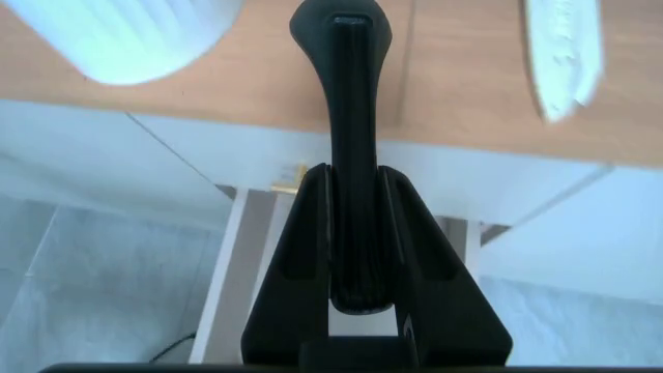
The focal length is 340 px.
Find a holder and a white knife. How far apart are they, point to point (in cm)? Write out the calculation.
Holder: pixel (124, 36), depth ≈ 21.9 cm
White knife: pixel (559, 53), depth ≈ 21.8 cm
Difference across the image ≈ 28.2 cm
Depth difference = 21.9 - 21.8 = 0.1 cm
Distance = sqrt(difference across the image^2 + depth difference^2) = sqrt(28.2^2 + 0.1^2) = 28.2 cm
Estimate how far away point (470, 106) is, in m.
0.22
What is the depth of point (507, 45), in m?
0.23
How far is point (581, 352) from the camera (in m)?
0.82
